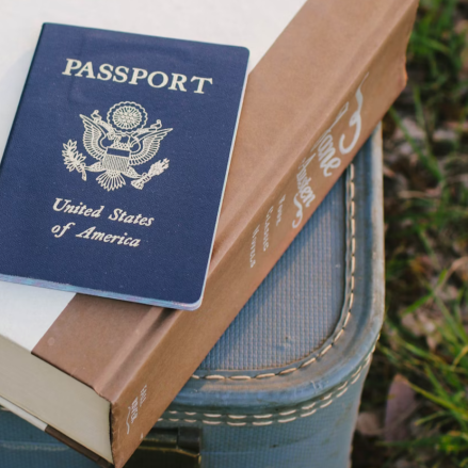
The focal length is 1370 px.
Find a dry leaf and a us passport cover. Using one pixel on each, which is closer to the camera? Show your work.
Dry leaf: at (399, 408), depth ≈ 73.4 cm
Us passport cover: at (114, 165), depth ≈ 51.9 cm
Comparison: 51.9 < 73.4
Closer to the camera: us passport cover
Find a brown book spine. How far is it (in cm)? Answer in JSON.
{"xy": [260, 194], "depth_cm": 52.3}
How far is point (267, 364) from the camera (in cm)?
55.9
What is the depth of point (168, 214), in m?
0.51
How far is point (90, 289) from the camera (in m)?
0.49
